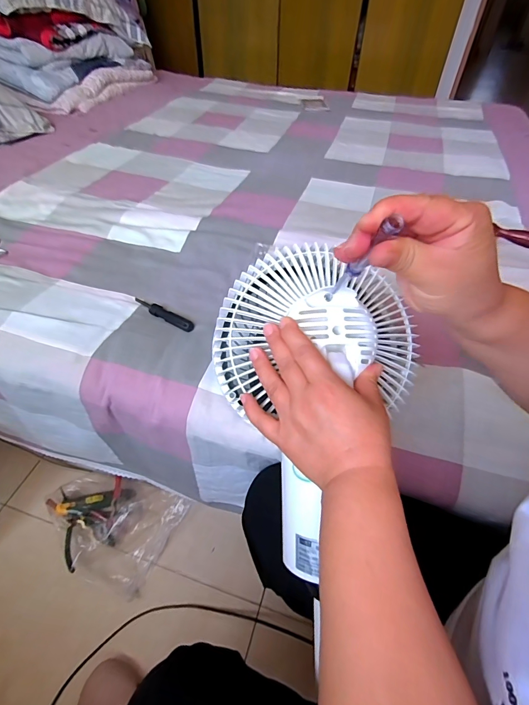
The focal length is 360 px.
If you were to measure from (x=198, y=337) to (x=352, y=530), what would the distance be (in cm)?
34.9

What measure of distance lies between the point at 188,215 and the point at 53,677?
862mm

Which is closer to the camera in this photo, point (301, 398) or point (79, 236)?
point (301, 398)

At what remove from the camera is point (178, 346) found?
1.660ft

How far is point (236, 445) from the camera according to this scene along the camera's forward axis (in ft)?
1.470

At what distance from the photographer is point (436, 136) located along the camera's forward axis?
1.223 meters

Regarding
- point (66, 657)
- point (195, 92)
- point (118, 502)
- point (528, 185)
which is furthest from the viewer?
point (195, 92)

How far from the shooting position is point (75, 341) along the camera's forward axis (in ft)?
1.694

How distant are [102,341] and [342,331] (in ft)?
1.183

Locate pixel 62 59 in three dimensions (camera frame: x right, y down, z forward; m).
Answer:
(-0.691, -1.004, 1.232)

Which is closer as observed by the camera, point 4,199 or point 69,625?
point 69,625

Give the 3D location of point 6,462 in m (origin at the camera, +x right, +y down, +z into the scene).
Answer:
(-0.581, 0.248, 0.811)

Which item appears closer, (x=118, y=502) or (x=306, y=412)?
(x=306, y=412)

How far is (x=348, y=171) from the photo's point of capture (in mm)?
1011

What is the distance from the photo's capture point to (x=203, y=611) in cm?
64.9

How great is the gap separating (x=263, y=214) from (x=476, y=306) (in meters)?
0.638

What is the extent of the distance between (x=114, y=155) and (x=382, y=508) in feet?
3.633

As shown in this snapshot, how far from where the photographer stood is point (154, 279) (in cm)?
64.2

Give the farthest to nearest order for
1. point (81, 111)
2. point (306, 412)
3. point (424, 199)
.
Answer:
point (81, 111), point (306, 412), point (424, 199)

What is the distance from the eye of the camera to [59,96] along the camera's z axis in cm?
120.6

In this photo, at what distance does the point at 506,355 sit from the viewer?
11.25 inches

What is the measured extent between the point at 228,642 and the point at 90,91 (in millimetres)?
1696

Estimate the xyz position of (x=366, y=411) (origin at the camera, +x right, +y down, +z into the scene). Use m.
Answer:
(0.079, 0.046, 0.278)
